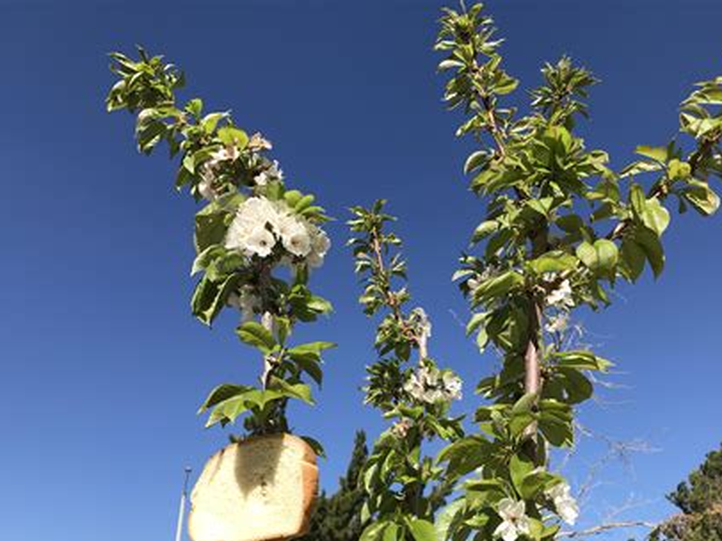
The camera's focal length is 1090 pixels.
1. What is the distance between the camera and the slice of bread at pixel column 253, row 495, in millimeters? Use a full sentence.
The slice of bread at pixel column 253, row 495 has a depth from the camera of 893 mm.
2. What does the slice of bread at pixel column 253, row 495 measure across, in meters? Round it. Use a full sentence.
The slice of bread at pixel column 253, row 495 measures 0.12 m across.
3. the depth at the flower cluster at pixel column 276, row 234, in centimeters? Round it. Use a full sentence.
From the viewpoint of this photo, the flower cluster at pixel column 276, row 234 is 99 cm away.
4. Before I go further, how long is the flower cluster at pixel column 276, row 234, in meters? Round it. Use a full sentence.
The span of the flower cluster at pixel column 276, row 234 along its longest direction is 0.09 m.
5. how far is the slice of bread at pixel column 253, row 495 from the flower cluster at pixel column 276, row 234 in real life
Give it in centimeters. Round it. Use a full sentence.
A straight line from the flower cluster at pixel column 276, row 234 to the slice of bread at pixel column 253, row 495 would be 24 cm long.
